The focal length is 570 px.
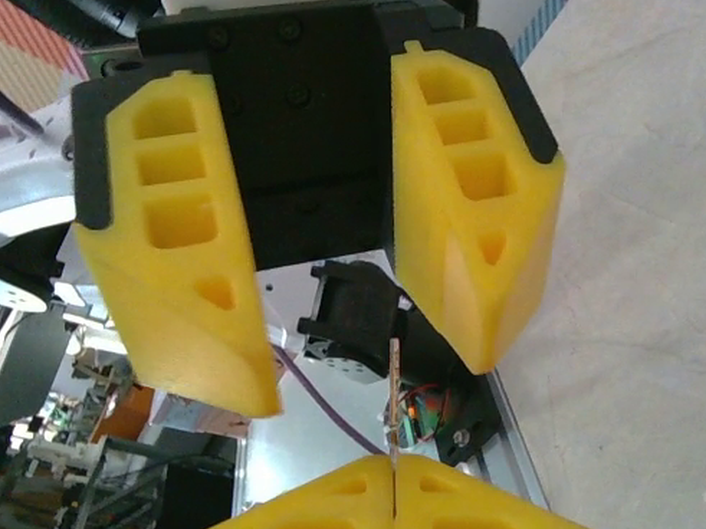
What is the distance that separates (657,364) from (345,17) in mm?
295

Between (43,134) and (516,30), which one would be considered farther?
(516,30)

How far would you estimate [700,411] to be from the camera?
29.3cm

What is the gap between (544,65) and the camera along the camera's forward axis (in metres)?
0.568

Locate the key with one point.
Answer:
(394, 401)

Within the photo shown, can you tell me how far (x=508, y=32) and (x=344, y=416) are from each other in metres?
0.493

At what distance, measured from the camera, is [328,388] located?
0.733m

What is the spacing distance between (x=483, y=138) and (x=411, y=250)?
1.10 inches

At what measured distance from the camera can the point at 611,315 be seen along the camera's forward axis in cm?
37.3

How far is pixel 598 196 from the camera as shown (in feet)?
1.401

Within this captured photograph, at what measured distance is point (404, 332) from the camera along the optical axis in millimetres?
481

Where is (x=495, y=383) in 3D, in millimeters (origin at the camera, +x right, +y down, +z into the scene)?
(116, 96, 451)

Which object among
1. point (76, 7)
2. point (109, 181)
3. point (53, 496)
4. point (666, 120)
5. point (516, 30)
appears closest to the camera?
point (109, 181)

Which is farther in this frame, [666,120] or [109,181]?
[666,120]

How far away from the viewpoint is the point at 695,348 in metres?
0.309

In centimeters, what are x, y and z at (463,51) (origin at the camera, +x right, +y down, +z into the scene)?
(2.3, -4.4, 11.6)

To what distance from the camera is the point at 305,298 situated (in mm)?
444

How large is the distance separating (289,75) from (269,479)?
0.782 metres
